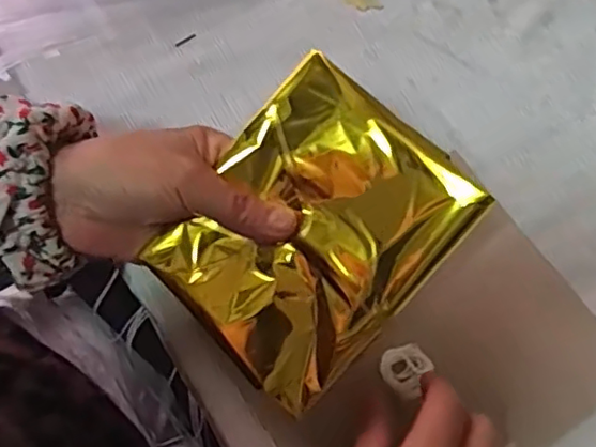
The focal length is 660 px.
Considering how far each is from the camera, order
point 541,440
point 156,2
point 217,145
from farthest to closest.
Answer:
point 156,2
point 541,440
point 217,145

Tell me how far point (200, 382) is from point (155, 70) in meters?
0.190

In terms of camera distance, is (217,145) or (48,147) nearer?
(48,147)

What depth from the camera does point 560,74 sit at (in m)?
0.435

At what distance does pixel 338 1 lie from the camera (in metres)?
0.435

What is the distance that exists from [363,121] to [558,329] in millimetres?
187

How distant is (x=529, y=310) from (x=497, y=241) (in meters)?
0.044

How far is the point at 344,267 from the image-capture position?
311 mm

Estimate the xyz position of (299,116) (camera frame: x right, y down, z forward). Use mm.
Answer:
(0, -51, 311)

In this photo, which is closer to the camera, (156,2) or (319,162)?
(319,162)

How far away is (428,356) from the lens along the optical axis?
1.223ft

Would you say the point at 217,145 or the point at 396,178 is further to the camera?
the point at 217,145

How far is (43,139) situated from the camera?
0.295 m

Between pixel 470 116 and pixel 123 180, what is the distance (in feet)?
0.765

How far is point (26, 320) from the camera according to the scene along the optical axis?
1.733ft

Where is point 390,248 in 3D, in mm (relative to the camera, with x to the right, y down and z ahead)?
(42, 12, 305)

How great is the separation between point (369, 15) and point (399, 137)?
16.7 cm

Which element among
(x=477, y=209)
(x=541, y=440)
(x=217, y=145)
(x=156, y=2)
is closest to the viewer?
(x=477, y=209)

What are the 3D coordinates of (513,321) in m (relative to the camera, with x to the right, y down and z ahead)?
(0.125, 0.057, 0.389)

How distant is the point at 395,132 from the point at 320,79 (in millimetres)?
44

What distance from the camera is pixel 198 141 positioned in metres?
0.326

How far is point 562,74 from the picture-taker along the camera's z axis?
0.435 m

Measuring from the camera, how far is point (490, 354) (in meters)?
0.381
